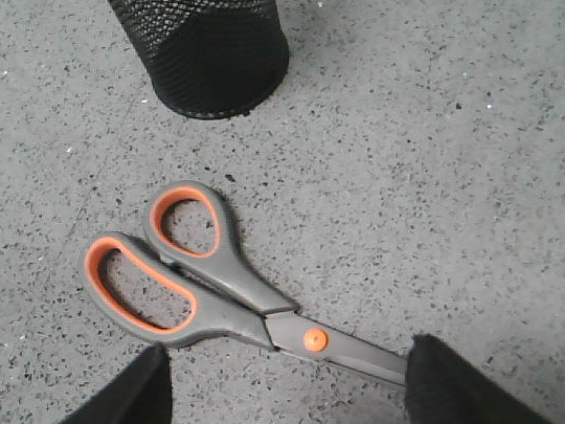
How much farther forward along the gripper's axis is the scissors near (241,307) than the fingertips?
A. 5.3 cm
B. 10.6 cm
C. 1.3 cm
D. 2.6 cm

B.

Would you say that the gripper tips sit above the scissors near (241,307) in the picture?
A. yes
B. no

B.

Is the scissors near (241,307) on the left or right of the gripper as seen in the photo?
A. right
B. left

B.

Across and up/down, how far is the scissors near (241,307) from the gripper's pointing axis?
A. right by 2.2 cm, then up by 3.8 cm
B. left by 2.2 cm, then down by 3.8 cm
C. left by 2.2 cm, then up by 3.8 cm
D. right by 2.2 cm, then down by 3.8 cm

B.

